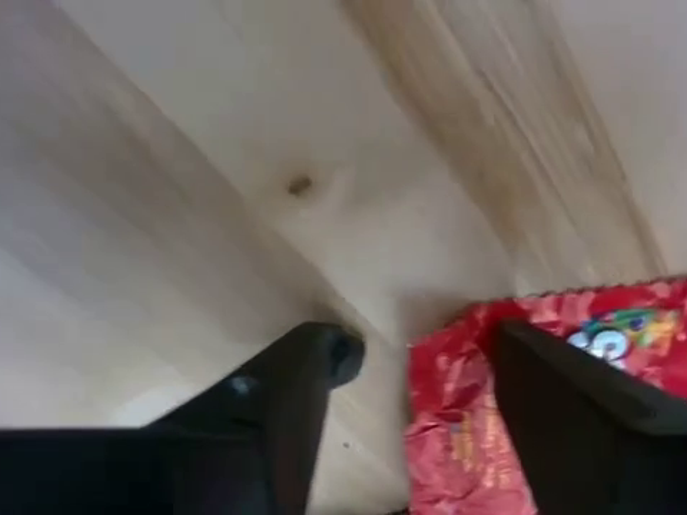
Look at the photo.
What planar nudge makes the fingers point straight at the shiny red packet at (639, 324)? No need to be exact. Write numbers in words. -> four centimetres to the right, one centimetre up
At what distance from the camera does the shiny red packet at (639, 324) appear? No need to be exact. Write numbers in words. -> nine centimetres
